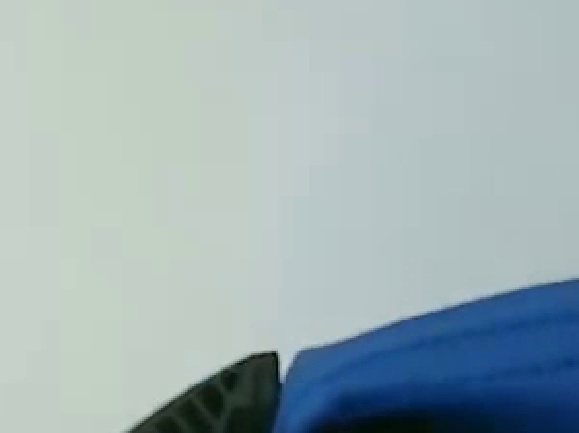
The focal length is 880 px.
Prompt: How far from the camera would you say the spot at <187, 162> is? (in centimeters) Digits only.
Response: 44.3

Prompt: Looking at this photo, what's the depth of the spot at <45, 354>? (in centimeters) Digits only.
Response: 46.1

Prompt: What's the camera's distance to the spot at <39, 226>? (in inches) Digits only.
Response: 17.9

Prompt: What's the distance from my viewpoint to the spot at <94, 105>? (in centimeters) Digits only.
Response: 44.4

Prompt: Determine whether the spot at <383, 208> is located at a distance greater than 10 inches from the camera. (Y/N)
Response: Y.

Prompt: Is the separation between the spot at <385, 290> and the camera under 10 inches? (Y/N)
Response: N.

